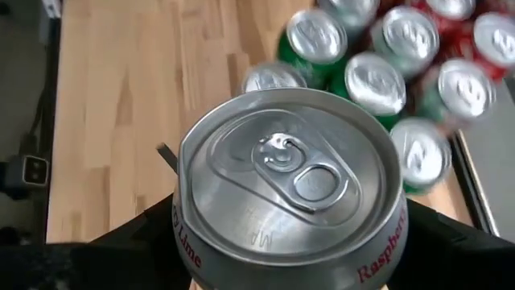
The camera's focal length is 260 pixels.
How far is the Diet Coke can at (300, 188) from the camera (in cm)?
6.6
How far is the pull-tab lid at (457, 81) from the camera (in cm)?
21.9
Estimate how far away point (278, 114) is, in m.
0.079
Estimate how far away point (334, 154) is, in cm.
7.1
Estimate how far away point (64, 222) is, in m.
0.417
